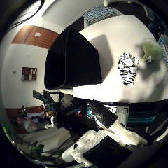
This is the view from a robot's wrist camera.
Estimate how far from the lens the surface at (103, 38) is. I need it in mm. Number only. 326
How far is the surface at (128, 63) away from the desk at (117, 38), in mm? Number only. 236
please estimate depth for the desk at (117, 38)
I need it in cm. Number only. 25.6
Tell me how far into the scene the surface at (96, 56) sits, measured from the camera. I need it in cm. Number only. 32.3
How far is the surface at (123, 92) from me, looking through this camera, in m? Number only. 0.264
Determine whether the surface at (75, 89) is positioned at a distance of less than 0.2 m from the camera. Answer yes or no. no
